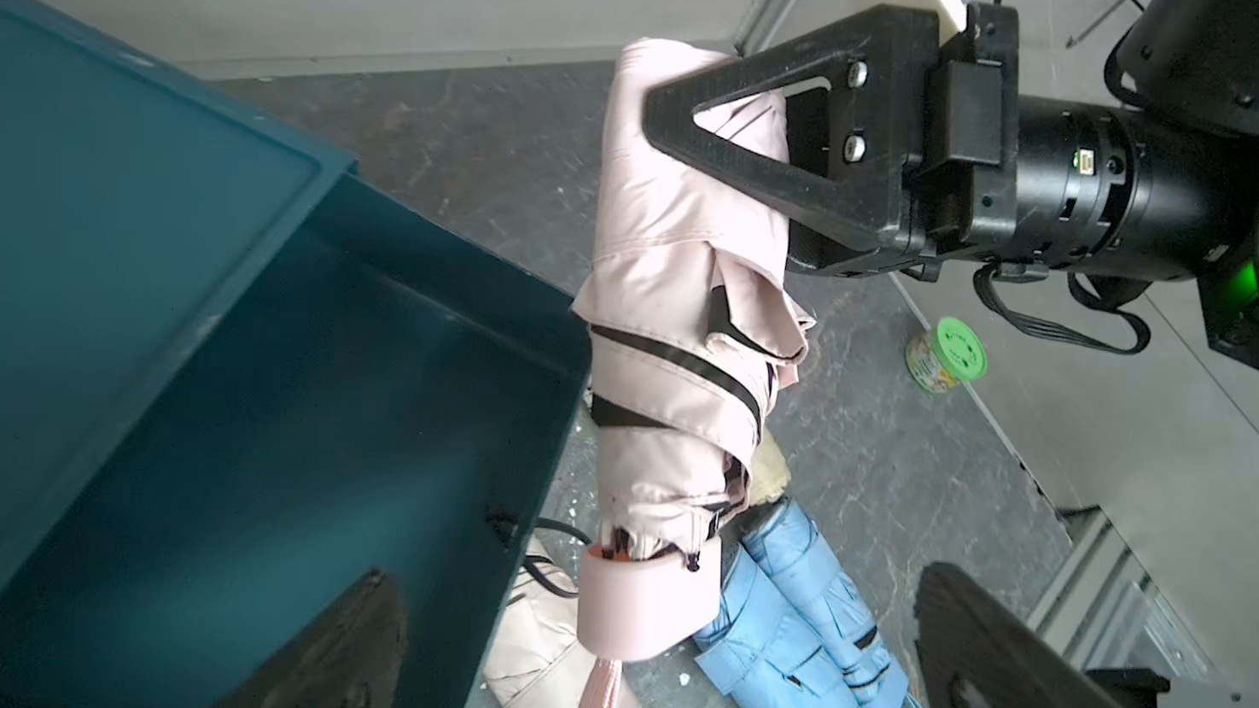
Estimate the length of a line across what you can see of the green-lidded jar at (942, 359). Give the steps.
Physical size ≈ 8.4 cm
Edges: (914, 379), (977, 336)
Size in the image = √((977 − 914)² + (379 − 336)²) = 76 px
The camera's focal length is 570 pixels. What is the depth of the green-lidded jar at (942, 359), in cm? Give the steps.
Depth = focal length × physical size / size in the image = 570 × 8.4 / 76 = 63.0 cm
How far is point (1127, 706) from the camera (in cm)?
37.3
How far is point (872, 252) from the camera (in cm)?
17.4
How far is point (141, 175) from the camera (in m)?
0.200
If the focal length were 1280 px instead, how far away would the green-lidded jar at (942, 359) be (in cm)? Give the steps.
Depth = focal length × physical size / size in the image = 1280 × 8.4 / 76 = 141.5 cm
